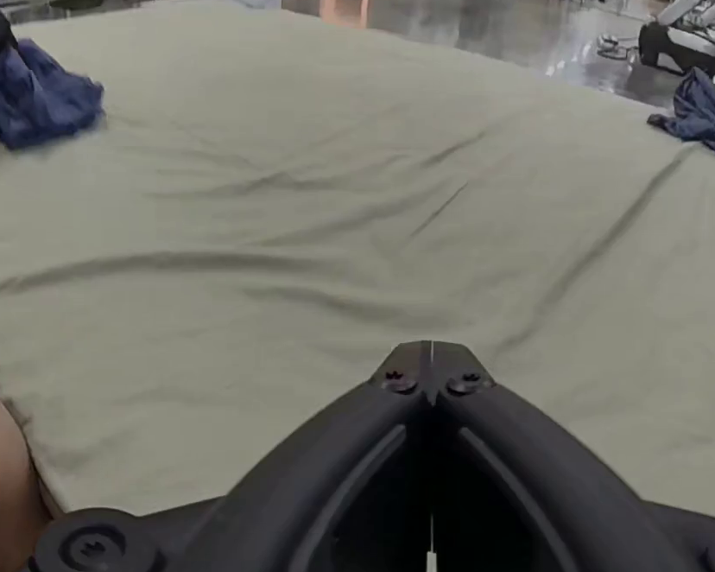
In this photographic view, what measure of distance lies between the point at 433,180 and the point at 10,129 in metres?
0.54

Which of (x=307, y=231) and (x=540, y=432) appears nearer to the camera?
(x=540, y=432)

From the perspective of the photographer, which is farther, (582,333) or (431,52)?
(431,52)

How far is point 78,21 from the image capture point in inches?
43.71

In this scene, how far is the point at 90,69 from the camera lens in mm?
776

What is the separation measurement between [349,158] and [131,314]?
13.01 inches

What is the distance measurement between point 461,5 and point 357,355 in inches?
217.00

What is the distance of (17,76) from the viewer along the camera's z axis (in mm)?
511

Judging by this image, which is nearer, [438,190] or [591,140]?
[438,190]

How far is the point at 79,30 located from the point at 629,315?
1.32m

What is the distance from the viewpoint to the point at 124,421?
28.7cm

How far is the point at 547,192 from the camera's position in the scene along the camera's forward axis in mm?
547

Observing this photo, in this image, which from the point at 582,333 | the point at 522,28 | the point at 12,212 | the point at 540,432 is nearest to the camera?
the point at 540,432

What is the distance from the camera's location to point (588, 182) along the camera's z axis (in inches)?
22.69

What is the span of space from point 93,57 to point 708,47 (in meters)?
4.13

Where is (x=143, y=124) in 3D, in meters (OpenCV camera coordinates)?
(-0.294, -0.198, 0.603)

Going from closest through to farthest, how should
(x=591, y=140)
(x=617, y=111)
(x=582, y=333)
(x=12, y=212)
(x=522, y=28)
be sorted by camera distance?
(x=582, y=333)
(x=12, y=212)
(x=591, y=140)
(x=617, y=111)
(x=522, y=28)

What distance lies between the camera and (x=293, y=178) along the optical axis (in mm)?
531

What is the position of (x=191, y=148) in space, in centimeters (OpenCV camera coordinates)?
(-20.6, -15.7, 56.6)

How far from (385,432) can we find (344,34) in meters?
1.22

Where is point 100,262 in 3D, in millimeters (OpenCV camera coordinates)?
(-220, -8, 393)

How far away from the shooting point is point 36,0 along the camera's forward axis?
148.7cm

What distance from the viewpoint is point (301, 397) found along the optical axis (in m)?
0.32
